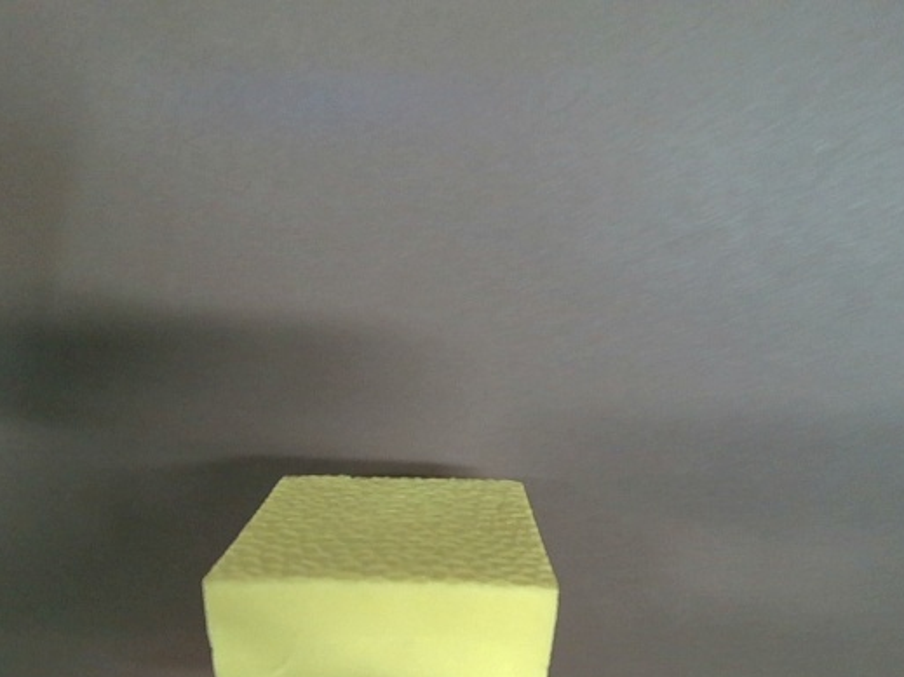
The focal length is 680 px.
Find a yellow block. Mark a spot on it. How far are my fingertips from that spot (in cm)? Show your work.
Where the fingertips would meet: pixel (395, 665), depth ≈ 16.4 cm
Yellow block: pixel (378, 608), depth ≈ 11.0 cm
Ahead = object depth - fingertip depth = 11.0 - 16.4 = -5.4 cm
Right of the fingertips ≈ 0.1 cm
Down from the fingertips ≈ -2.9 cm
Distance = sqrt(ahead^2 + right^2 + down^2) = sqrt((-5.4)^2 + 0.1^2 + (-2.9)^2) = 6.1 cm
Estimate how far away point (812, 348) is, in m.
0.187
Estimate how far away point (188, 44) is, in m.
0.182
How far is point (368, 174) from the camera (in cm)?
18.6
